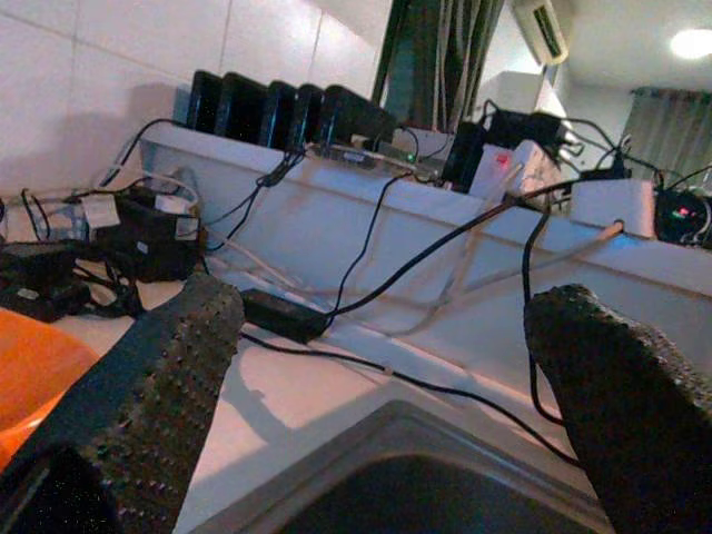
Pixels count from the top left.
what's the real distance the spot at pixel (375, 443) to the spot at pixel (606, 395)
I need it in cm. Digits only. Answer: 37.1
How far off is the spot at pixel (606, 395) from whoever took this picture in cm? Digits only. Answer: 7.6
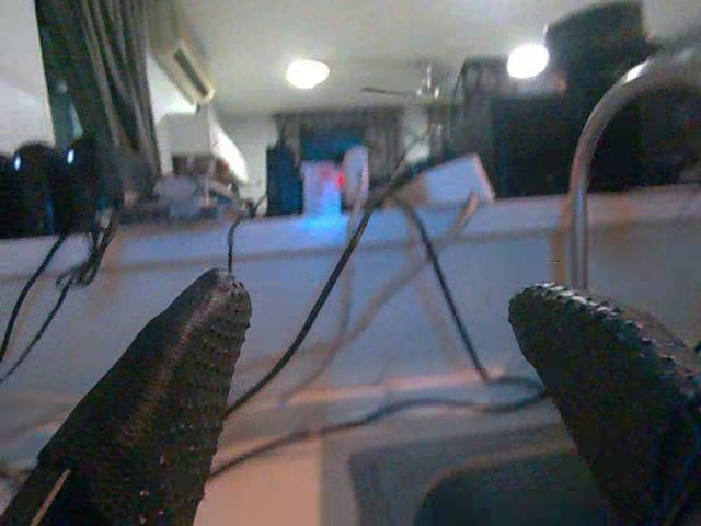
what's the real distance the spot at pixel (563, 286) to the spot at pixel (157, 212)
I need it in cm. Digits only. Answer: 39.1
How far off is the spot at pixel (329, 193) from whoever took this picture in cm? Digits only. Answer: 52.1
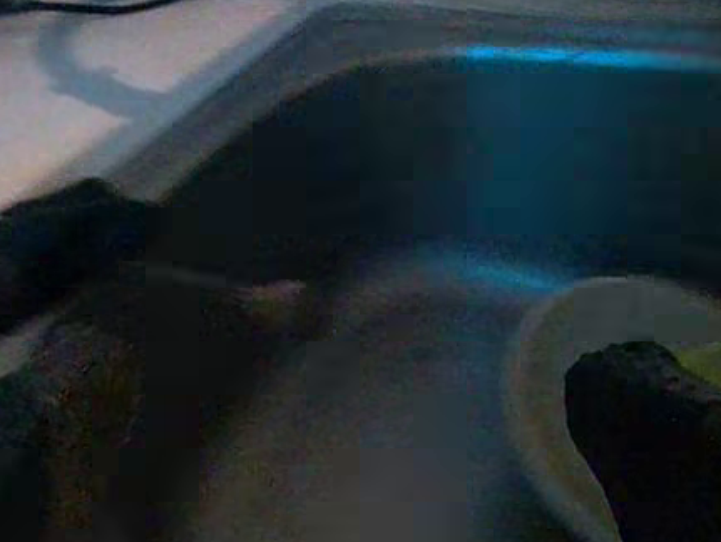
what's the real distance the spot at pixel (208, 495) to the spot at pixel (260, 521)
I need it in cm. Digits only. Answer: 3.2
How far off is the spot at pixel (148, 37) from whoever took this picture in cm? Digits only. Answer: 45.3
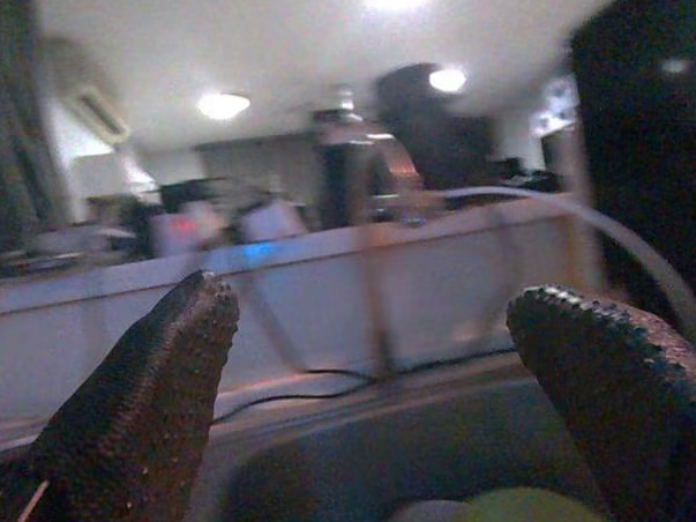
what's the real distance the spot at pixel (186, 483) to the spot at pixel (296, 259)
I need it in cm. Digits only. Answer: 56.2
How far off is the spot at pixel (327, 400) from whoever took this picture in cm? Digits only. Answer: 64.6
